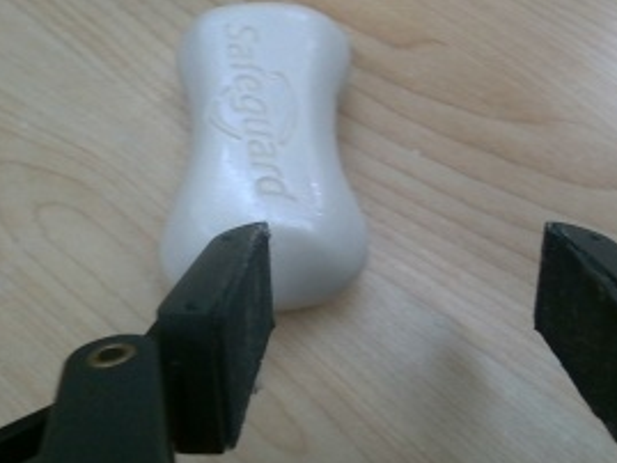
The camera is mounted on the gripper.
> The point at [404, 177] and the point at [237, 124]: which of them is farther from the lens?
The point at [404, 177], it's more distant.
> If I'm looking through this camera, how far away is the point at [92, 177]?
Roughly 161 mm.
> dist the point at [237, 124] to the point at [92, 177]?
They're about 58 mm apart.
